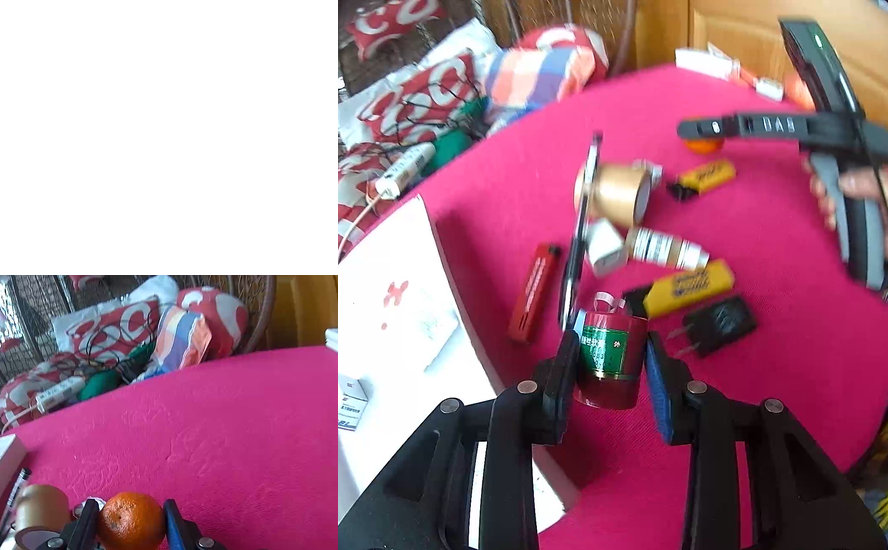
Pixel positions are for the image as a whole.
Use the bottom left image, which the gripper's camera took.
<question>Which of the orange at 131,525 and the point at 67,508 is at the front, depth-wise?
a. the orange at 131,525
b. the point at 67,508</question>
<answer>a</answer>
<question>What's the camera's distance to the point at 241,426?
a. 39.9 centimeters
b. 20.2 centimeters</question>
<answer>b</answer>
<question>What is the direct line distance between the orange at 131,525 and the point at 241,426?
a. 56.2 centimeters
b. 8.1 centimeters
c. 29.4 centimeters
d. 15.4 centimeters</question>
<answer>d</answer>
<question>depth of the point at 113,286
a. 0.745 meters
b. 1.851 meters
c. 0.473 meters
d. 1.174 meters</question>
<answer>a</answer>
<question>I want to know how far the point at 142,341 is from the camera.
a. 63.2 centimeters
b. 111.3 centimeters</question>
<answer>a</answer>
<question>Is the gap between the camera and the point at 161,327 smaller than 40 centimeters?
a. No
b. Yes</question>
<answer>a</answer>
